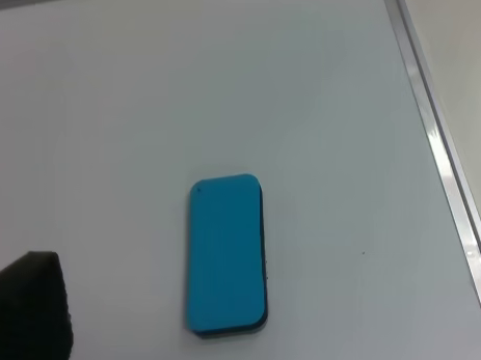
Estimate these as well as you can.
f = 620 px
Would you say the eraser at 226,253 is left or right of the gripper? To bring the tool in line with the eraser at 226,253, nudge it left.
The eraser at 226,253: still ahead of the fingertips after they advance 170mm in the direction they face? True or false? true
